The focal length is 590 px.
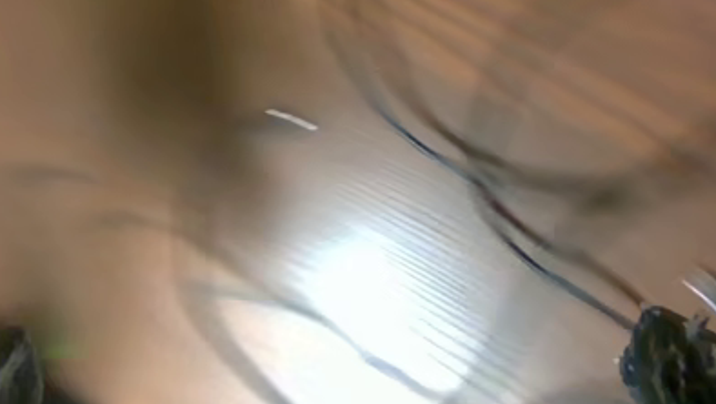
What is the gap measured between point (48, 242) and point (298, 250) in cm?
25.4

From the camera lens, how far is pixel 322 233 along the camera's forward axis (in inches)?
16.43

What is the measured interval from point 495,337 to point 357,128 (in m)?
0.160

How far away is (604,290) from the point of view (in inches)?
14.01

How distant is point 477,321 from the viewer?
1.262 ft

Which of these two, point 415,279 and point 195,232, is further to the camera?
point 195,232

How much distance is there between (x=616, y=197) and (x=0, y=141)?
0.517 metres

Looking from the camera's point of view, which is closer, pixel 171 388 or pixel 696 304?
pixel 696 304

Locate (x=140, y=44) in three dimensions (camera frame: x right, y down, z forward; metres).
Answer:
(-0.175, -0.127, 0.457)

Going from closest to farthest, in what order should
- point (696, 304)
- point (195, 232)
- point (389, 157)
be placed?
point (696, 304) < point (389, 157) < point (195, 232)

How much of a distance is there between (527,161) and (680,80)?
91mm

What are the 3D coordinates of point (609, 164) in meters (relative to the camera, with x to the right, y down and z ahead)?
(0.143, -0.022, 0.347)

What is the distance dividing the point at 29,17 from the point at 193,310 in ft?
0.989

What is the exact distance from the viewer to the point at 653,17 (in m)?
0.330

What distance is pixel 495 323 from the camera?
0.381 meters

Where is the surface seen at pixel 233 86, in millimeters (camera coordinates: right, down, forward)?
(-93, -86, 430)

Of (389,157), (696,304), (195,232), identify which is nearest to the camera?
(696,304)

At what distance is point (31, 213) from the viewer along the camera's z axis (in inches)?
20.50

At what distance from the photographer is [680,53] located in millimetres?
328

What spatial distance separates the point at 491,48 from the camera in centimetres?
36.2

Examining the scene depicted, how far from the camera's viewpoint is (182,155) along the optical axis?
0.453 meters

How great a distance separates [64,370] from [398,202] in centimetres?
35.4
